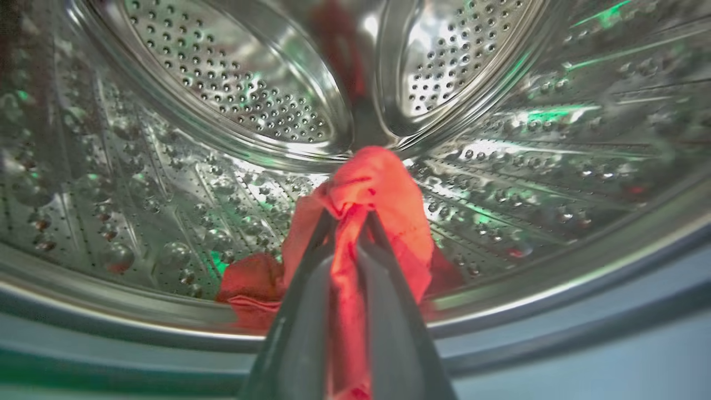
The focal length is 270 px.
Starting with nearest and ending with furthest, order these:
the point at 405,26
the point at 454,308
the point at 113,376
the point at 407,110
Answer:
the point at 113,376
the point at 454,308
the point at 405,26
the point at 407,110

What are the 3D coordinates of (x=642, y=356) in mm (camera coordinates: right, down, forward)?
(135, 77, 119)

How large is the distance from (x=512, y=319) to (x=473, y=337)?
0.090ft

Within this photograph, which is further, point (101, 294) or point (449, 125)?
point (449, 125)

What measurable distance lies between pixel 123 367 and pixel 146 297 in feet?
0.110

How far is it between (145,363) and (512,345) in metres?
0.200

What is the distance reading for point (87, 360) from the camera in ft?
0.369

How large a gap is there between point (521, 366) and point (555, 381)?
0.057 feet

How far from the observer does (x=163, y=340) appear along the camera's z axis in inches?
5.47

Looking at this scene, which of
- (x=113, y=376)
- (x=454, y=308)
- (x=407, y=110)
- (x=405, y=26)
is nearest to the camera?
(x=113, y=376)

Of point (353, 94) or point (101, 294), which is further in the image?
point (353, 94)

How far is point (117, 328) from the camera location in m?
0.128

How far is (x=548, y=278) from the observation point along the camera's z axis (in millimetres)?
171

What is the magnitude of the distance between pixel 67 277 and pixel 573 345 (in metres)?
0.256

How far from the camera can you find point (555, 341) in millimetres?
149

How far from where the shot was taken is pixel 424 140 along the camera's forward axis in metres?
0.429

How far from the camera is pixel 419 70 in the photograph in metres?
0.365

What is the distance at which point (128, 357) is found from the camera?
0.411 feet

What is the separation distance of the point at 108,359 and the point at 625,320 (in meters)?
0.250

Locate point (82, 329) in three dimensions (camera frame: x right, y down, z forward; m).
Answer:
(-0.122, 0.062, 0.117)

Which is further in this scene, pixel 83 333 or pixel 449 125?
pixel 449 125

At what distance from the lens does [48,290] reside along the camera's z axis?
0.369 ft

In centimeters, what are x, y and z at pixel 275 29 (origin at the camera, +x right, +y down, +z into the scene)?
(-9.3, -19.6, 32.4)
